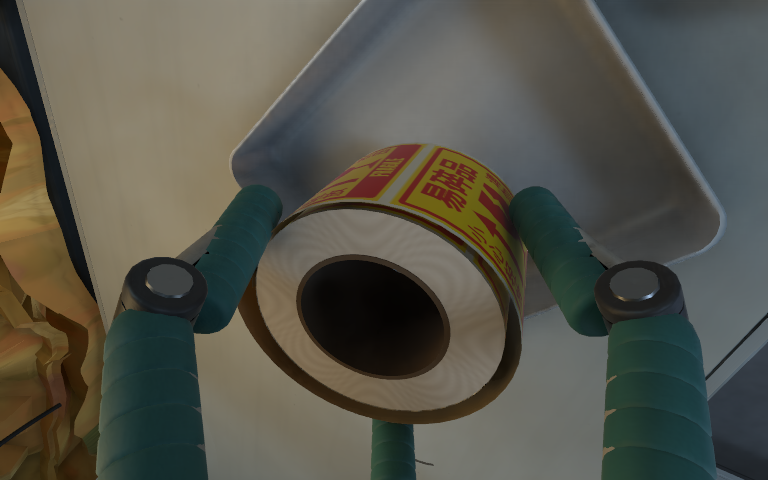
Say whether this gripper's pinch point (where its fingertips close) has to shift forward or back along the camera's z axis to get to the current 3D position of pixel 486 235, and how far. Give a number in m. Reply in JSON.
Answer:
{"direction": "back", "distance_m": 0.029}

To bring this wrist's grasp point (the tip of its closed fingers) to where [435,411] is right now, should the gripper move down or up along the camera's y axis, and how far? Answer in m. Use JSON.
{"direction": "down", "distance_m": 0.040}

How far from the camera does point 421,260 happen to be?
0.098m

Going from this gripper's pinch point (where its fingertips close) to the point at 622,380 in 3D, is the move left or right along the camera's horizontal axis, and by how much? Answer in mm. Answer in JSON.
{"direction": "right", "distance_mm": 35}

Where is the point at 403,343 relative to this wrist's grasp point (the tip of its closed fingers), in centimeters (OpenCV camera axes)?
(0.3, 2.1, 0.1)

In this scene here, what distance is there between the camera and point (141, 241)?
11.74 inches

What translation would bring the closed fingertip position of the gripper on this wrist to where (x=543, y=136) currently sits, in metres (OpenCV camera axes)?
(0.060, -0.053, 0.032)

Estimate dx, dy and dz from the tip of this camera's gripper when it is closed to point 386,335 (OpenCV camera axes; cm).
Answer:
(-0.2, 1.9, 0.6)

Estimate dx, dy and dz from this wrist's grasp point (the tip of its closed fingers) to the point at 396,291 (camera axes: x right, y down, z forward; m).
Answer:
(0.001, 0.007, 0.027)

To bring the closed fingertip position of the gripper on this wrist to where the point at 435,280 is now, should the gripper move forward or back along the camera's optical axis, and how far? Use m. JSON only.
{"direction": "back", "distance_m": 0.030}

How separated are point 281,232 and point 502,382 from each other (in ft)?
0.237

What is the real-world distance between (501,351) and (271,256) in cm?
6.6

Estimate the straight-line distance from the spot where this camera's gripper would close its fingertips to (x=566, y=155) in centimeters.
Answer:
8.9

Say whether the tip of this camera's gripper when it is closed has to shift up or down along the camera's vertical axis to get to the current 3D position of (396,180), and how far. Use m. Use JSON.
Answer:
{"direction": "up", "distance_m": 0.028}

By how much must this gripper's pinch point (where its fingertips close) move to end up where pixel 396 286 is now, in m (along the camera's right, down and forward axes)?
(0.002, 0.006, 0.029)

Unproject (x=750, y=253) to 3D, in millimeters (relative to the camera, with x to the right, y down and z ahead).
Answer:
(139, 5, 155)

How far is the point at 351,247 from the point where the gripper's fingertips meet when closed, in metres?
0.030

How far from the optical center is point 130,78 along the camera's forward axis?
23.1 centimetres

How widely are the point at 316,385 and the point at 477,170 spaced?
0.088m

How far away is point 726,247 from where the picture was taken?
0.157 m
